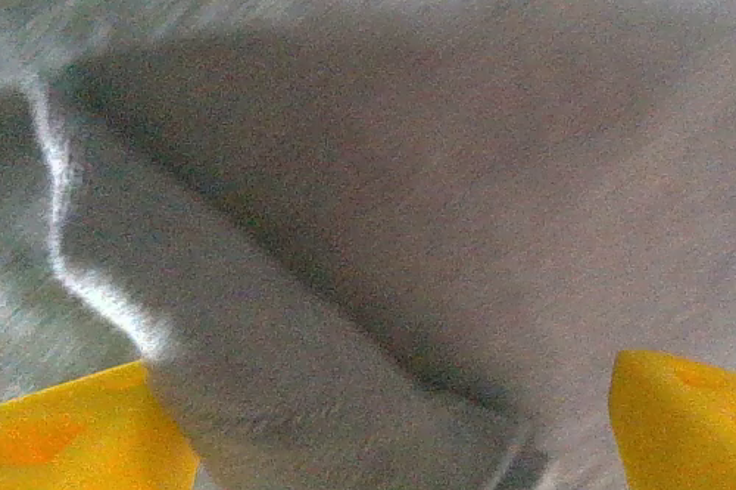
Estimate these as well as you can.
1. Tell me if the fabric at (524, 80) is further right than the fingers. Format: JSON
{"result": true}
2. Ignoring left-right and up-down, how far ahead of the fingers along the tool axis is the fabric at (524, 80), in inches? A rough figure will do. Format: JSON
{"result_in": 1}
